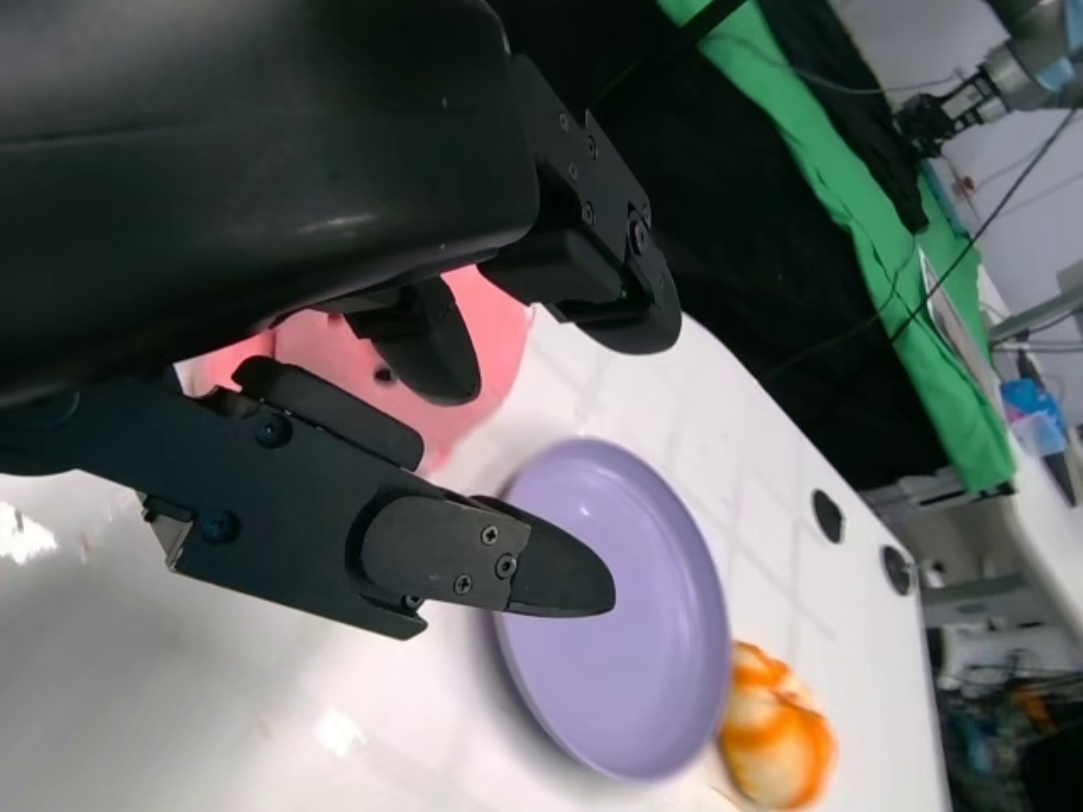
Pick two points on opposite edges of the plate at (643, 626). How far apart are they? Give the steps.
Physical size ≈ 20.4 cm
Edges: (612, 444), (612, 777)
Apparent size = 777 - 444 = 333 px
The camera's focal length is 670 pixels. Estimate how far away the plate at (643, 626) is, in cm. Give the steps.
Depth = focal length · physical size / apparent size = 670 · 20.4 / 333 = 41.0 cm
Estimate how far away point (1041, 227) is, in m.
1.90
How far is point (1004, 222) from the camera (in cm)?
192.2
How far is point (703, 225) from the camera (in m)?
0.92
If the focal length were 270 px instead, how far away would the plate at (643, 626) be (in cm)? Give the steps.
Depth = focal length · physical size / apparent size = 270 · 20.4 / 333 = 16.5 cm
